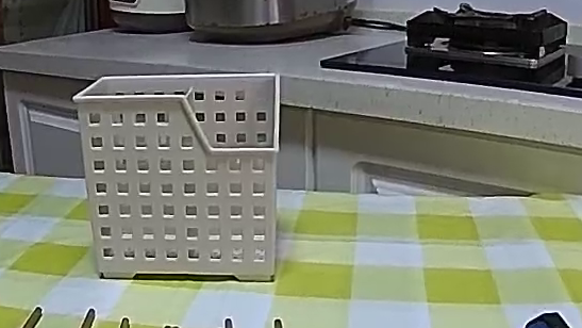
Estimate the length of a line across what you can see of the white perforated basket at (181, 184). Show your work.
True size ≈ 14.2 cm
Opposite edges: (85, 176), (276, 176)
Size in the image = 276 - 85 = 191 px
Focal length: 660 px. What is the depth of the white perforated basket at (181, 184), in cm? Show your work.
Depth = focal length × true size / size in the image = 660 × 14.2 / 191 = 49.1 cm
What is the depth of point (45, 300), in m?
0.476
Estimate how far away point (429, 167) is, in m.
0.766
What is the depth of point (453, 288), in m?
0.477
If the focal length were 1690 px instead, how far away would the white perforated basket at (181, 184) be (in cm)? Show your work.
Depth = focal length × true size / size in the image = 1690 × 14.2 / 191 = 125.6 cm
